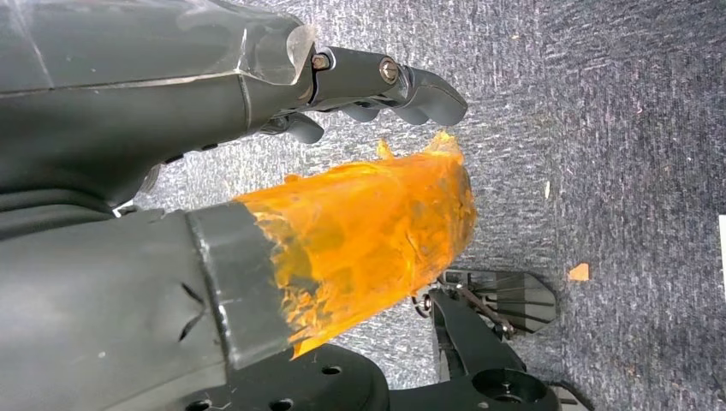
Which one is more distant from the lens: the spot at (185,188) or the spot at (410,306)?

The spot at (185,188).

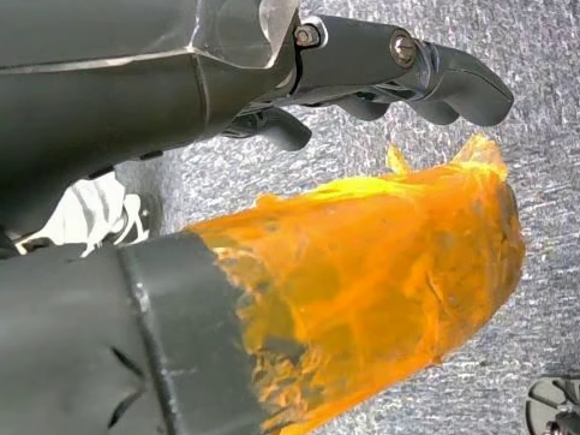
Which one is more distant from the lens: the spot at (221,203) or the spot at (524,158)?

The spot at (221,203).

